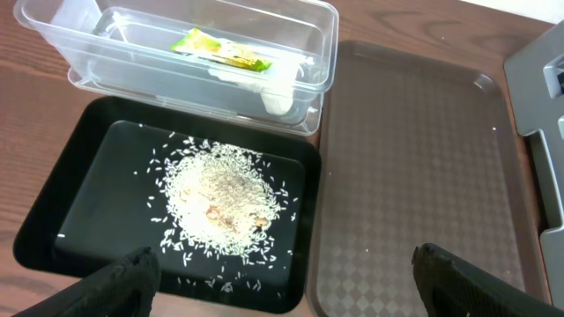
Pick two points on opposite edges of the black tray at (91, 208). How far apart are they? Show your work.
Real size: about 27.2 cm
Opposite edges: (48, 178), (311, 226)
Apparent size = sqrt((311 - 48)^2 + (226 - 178)^2) = 267 px
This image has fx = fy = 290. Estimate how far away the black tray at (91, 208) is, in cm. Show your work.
Depth = focal length * real size / apparent size = 290 * 27.2 / 267 = 29.5 cm
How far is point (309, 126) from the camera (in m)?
0.389
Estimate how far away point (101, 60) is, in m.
0.318
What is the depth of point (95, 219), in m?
0.306
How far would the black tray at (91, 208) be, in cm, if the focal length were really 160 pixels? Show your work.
Depth = focal length * real size / apparent size = 160 * 27.2 / 267 = 16.3 cm
